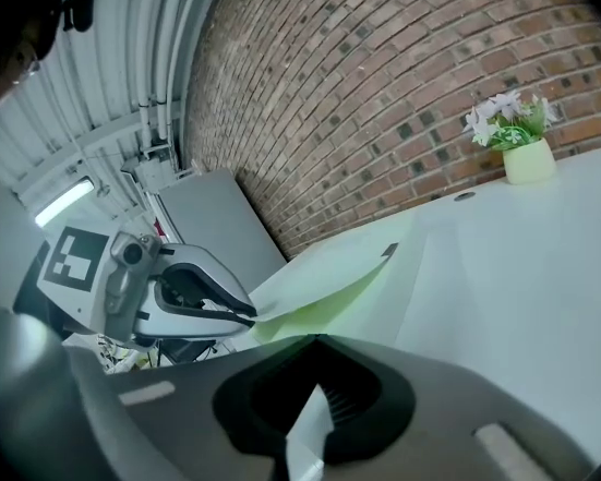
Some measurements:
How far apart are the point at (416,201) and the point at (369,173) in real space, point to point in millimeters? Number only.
190
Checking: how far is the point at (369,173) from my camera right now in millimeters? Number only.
545
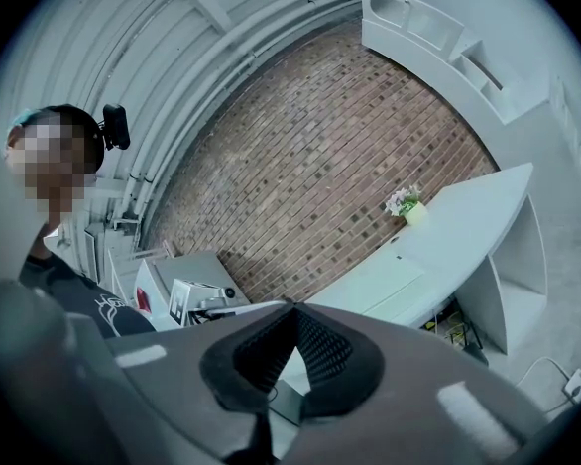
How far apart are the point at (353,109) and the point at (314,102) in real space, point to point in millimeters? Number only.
276
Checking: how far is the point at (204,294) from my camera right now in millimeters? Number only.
190
